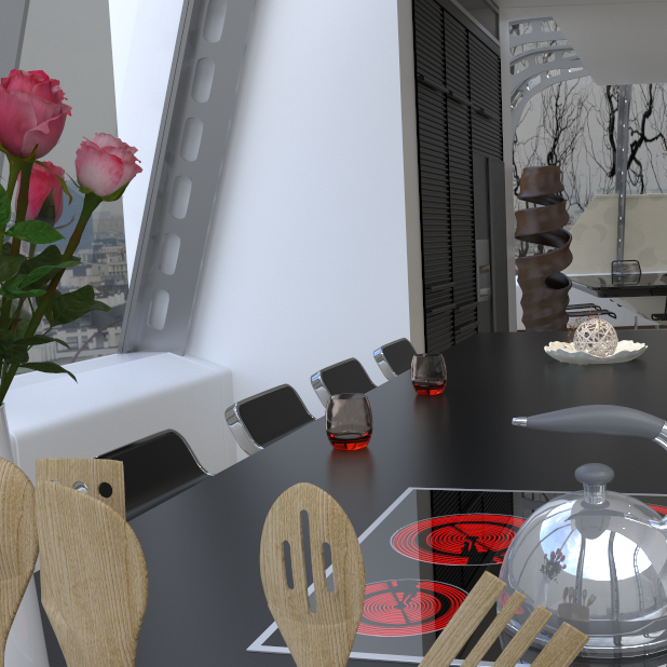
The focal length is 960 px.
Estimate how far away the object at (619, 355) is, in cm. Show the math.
Edges: (544, 350), (646, 348)
Physical span ≈ 33.5 cm
Span in pixels = √((646 - 544)² + (350 - 348)²) = 102 px
Depth = focal length × physical span / span in pixels = 960 × 33.5 / 102 = 315.3 cm
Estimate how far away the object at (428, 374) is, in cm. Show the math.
Edges: (428, 353), (428, 395)
Physical span ≈ 11.3 cm
Span in pixels = 395 - 353 = 42 px
Depth = focal length × physical span / span in pixels = 960 × 11.3 / 42 = 258.3 cm
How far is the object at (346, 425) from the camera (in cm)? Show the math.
Edges: (349, 393), (349, 449)
Physical span ≈ 11.5 cm
Span in pixels = 449 - 393 = 56 px
Depth = focal length × physical span / span in pixels = 960 × 11.5 / 56 = 197.1 cm
